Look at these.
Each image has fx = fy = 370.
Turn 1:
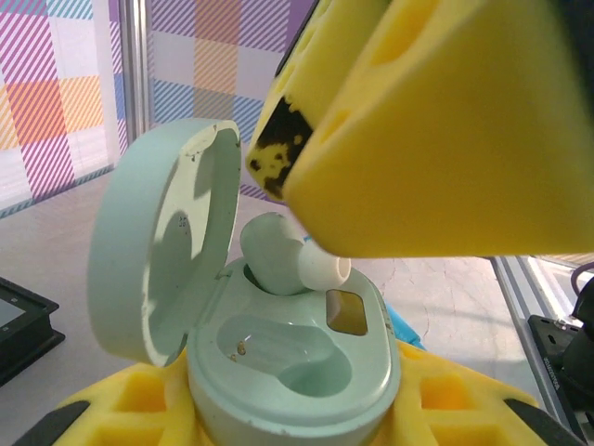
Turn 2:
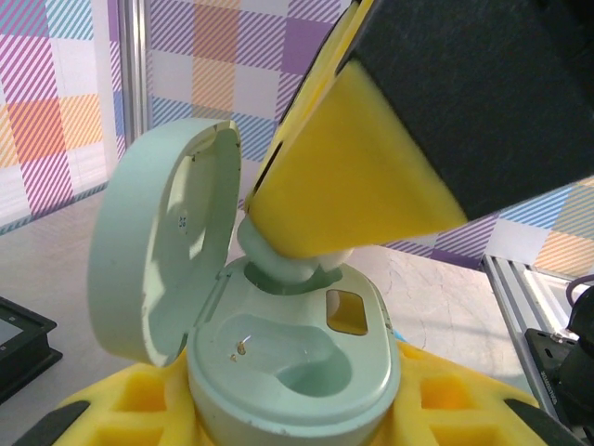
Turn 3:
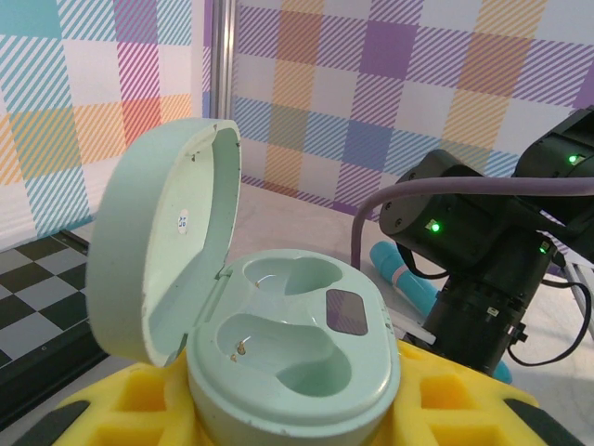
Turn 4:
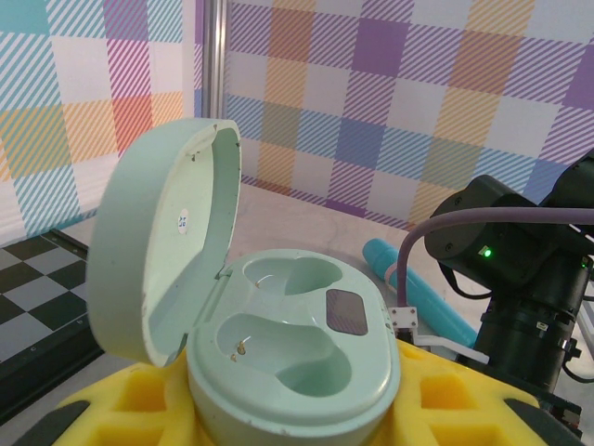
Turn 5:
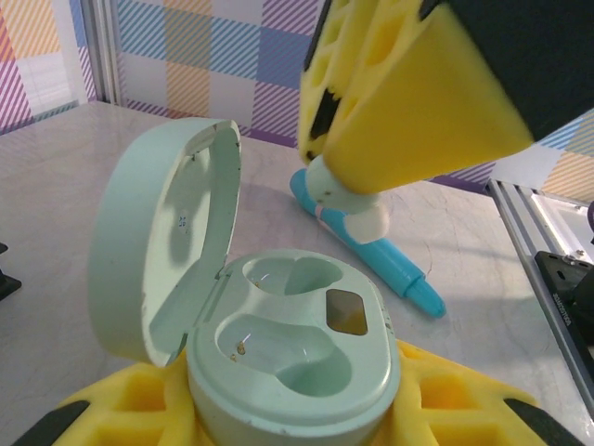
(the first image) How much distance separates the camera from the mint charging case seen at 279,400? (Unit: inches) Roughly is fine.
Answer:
2
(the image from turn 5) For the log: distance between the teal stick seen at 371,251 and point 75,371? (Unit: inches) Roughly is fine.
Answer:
11
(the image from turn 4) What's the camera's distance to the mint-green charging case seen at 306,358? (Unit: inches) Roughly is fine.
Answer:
3
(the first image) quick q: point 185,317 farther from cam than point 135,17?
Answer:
No.
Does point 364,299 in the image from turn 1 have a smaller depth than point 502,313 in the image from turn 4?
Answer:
Yes.
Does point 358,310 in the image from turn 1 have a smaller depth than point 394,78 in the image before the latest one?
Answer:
Yes.
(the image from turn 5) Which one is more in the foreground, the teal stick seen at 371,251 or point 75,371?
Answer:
point 75,371
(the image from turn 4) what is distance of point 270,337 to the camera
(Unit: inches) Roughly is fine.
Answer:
3
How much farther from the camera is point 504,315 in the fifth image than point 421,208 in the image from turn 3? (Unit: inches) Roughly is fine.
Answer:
5
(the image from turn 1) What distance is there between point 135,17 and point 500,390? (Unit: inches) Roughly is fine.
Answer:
31
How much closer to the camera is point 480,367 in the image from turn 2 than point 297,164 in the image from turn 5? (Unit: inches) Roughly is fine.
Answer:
6
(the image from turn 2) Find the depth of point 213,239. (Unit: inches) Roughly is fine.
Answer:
4
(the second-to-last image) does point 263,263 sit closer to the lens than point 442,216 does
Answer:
Yes.
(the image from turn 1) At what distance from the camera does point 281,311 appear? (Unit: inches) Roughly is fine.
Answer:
3
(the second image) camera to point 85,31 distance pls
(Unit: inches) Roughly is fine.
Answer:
24
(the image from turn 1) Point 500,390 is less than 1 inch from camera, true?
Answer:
No.
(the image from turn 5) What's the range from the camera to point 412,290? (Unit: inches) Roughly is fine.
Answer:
13
